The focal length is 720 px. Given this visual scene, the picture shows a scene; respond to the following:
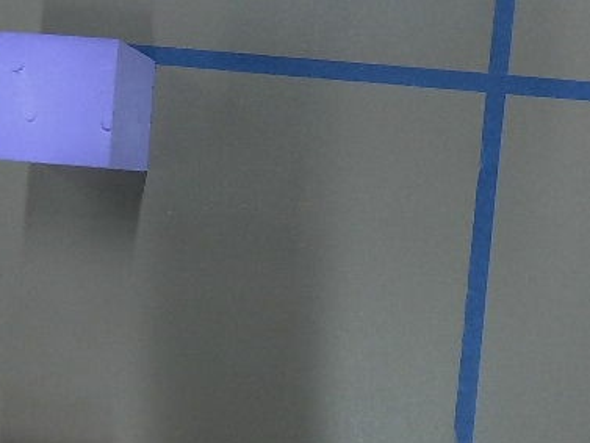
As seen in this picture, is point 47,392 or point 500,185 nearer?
point 500,185

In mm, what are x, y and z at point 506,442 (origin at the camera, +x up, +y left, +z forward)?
(-114, -110, 382)

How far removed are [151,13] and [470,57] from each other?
0.175 meters

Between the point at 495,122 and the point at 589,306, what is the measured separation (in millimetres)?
106

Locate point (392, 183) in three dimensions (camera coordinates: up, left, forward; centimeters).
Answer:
(2.0, -5.2, 38.2)

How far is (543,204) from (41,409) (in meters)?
0.291

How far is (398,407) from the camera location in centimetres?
38.6

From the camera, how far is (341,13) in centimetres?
38.2

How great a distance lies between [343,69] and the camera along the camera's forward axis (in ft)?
1.255

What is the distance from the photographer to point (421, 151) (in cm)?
38.0

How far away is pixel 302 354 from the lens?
0.389 metres

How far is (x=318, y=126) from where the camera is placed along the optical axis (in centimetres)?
38.5

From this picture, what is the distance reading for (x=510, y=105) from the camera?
14.79 inches

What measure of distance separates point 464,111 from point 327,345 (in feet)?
0.469

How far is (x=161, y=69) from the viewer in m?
0.391

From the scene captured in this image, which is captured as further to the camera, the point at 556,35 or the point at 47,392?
the point at 47,392

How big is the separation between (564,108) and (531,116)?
1.7cm

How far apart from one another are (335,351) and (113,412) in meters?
0.125

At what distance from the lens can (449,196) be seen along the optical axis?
0.380m

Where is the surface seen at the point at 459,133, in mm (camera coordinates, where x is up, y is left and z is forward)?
(46, -87, 378)
